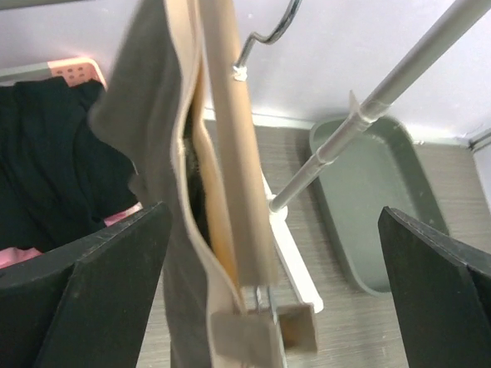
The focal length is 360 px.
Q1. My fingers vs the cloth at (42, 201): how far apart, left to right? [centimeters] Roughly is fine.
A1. Left 30cm.

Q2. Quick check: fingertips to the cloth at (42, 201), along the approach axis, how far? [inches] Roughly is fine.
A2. 7in.

